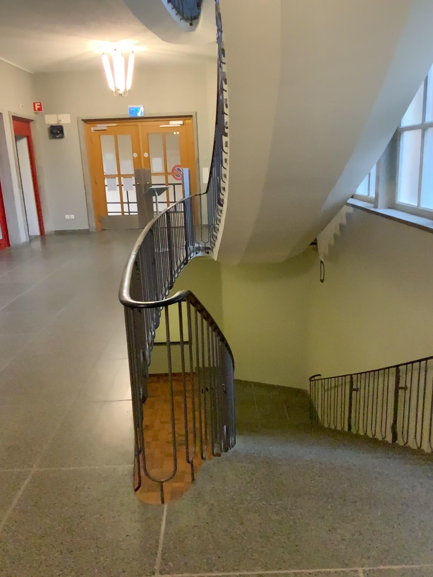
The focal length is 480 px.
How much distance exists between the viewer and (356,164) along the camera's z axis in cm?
486

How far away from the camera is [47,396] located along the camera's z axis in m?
3.08

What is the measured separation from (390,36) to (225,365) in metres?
2.44

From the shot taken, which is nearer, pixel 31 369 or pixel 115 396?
pixel 115 396

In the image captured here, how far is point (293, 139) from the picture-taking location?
4246mm

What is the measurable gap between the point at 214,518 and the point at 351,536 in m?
0.54

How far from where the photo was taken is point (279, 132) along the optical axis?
4129 mm

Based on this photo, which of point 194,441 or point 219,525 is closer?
point 219,525

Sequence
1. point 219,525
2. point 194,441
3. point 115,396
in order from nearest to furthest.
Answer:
point 219,525 → point 194,441 → point 115,396

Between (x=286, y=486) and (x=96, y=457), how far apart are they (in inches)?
37.6

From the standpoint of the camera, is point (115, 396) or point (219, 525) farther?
point (115, 396)

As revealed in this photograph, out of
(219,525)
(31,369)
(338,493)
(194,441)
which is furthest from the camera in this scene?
(31,369)

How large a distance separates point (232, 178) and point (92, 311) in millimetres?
1936

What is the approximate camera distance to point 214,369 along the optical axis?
10.3 feet

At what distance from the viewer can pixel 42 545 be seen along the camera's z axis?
1.86 metres

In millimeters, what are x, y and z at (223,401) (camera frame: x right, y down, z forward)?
(52, 797, 3193)

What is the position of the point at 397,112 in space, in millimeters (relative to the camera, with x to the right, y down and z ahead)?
(1531, -1431, 4031)

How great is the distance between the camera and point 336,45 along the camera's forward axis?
3.17 m

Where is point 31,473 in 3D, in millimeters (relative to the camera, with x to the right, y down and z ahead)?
(-889, 924, 2307)

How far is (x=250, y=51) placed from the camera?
330 cm

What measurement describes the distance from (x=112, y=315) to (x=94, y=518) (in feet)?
8.98

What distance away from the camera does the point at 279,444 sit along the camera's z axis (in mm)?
3354

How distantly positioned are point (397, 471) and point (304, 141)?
9.62 feet
